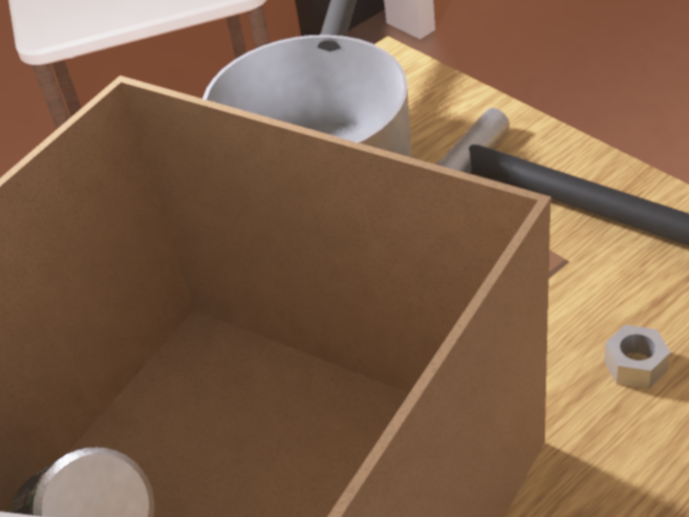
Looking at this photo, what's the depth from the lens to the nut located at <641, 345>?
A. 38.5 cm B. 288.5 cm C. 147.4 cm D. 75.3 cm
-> D
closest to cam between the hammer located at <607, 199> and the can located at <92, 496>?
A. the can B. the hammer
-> A
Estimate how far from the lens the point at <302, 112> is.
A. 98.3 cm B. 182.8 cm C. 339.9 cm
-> A
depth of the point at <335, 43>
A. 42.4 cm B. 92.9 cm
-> B
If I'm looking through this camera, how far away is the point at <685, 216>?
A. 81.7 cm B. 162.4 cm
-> A
